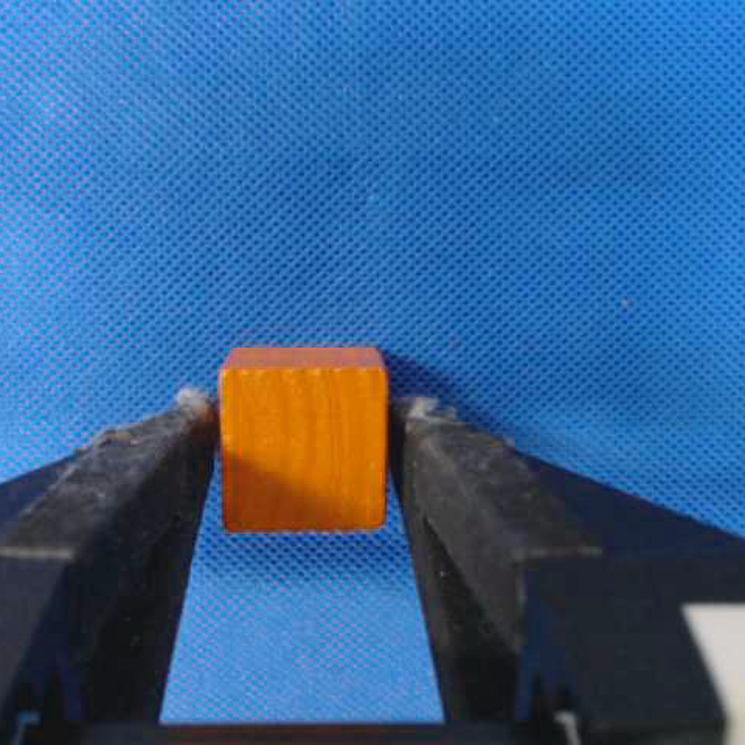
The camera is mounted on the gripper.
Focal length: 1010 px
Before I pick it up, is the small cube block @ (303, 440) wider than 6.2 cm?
No
